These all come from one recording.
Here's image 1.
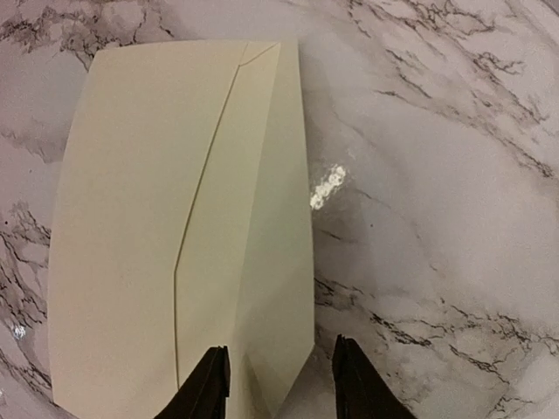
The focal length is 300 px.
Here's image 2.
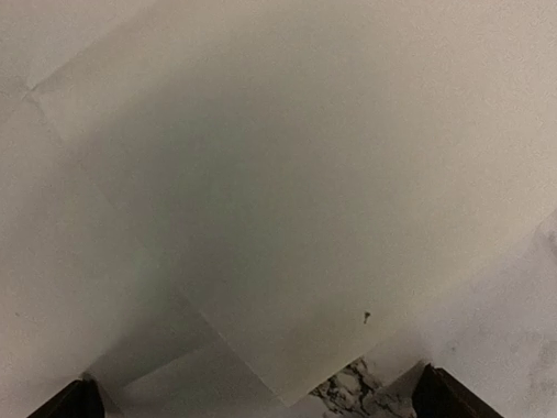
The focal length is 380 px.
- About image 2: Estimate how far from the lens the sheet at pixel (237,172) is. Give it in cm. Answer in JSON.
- {"value_cm": 8.1}
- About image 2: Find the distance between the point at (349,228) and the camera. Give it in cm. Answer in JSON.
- {"value_cm": 8.6}
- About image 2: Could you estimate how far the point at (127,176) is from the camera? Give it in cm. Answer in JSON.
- {"value_cm": 7.9}
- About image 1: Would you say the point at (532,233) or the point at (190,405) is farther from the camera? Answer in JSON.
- {"value": "point at (532,233)"}
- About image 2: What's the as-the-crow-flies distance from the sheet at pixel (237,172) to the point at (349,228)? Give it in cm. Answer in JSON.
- {"value_cm": 2.8}
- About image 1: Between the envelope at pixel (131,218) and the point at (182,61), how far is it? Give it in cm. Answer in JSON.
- {"value_cm": 8.0}
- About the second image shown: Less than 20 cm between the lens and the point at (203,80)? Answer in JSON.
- {"value": true}
